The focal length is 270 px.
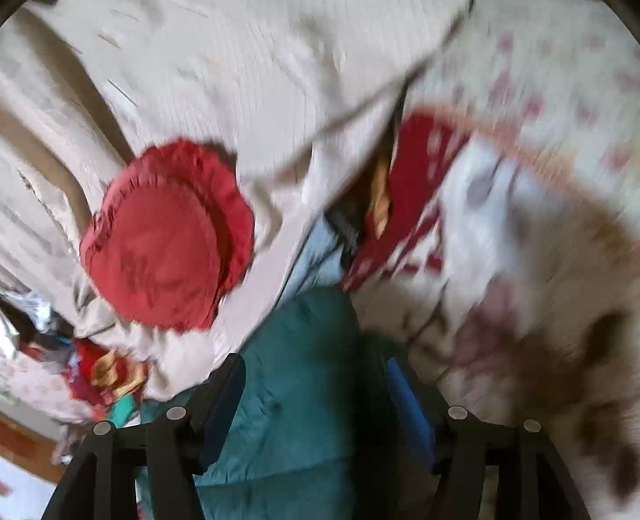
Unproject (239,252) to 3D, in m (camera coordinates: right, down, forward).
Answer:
(-0.138, -0.014, 0.455)

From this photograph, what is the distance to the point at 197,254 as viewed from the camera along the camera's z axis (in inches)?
16.75

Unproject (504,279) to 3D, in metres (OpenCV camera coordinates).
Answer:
(0.119, 0.009, 0.147)

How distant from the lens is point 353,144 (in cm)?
31.2

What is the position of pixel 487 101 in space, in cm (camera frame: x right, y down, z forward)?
(13.7, -13.5, 16.4)

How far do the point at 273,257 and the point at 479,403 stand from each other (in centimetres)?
33.8

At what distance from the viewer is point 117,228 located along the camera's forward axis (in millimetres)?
375

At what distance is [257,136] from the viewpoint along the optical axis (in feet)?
1.176

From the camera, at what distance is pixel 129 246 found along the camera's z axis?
395 mm

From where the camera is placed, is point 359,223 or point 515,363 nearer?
point 515,363

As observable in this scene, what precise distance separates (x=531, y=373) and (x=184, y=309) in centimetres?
53.3

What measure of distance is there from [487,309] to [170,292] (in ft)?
1.596

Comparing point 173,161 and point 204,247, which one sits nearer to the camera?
point 173,161

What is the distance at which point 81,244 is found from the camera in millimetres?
408

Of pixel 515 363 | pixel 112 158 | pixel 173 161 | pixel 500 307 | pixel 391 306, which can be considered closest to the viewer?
pixel 515 363

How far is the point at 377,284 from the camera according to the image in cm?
28.4

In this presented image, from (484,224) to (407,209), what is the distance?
0.145m

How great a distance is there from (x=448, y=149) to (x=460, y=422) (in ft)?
0.679

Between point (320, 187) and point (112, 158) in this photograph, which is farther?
point (112, 158)

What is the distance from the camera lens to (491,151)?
0.488 ft

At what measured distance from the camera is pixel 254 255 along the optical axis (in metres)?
0.458

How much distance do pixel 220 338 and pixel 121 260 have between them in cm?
24.1

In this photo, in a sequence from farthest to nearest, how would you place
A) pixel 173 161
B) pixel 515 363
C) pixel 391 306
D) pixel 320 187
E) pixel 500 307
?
pixel 173 161, pixel 320 187, pixel 391 306, pixel 500 307, pixel 515 363
